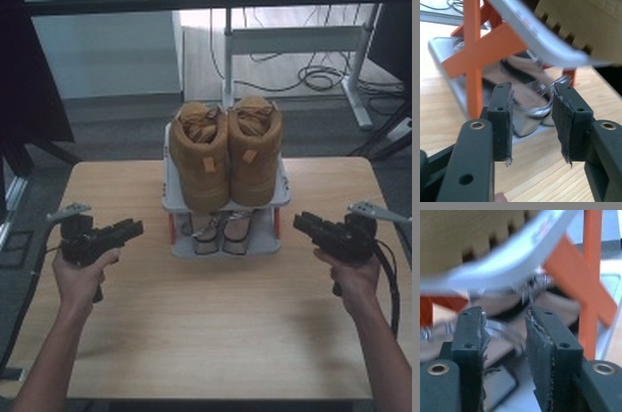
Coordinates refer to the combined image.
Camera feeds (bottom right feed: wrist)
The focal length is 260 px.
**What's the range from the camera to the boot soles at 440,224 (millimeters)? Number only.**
134

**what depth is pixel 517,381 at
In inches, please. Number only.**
11.1

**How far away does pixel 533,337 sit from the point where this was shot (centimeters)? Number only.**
9.5

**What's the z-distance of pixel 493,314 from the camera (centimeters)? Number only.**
36.7

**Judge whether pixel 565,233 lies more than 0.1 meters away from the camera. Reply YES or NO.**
YES

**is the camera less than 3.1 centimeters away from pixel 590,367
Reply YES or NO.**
NO

